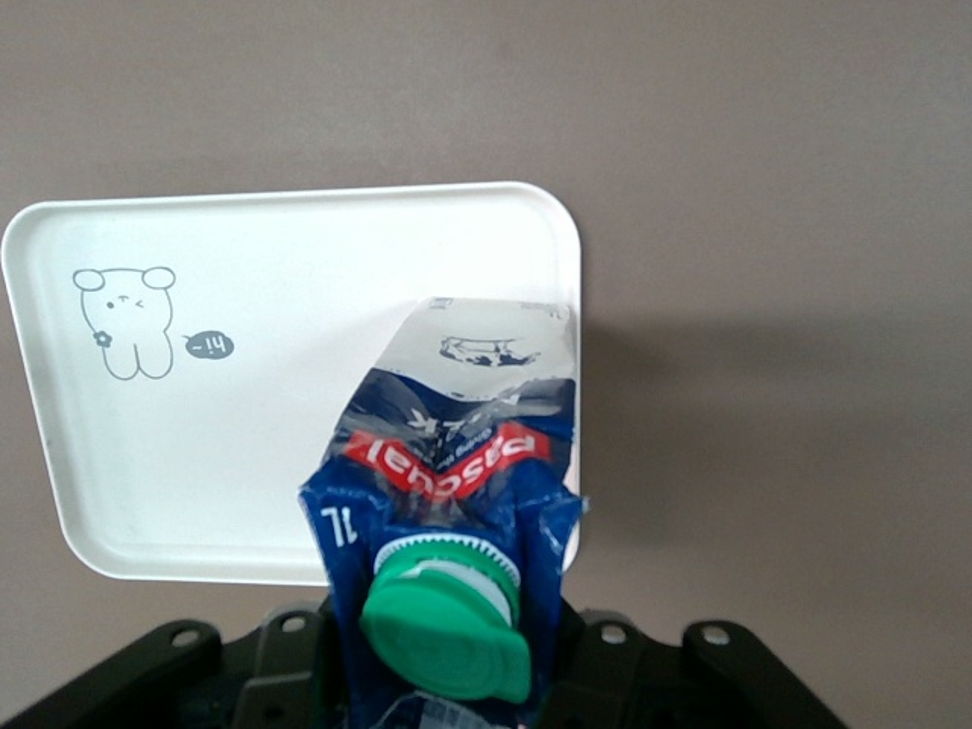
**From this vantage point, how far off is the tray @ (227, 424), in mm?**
337 millimetres.

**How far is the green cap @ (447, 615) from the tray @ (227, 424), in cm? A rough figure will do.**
27 centimetres.

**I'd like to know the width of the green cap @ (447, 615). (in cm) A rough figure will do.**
3 centimetres.

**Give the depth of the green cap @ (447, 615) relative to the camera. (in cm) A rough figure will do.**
10 centimetres.

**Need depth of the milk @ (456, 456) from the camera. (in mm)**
129 millimetres.

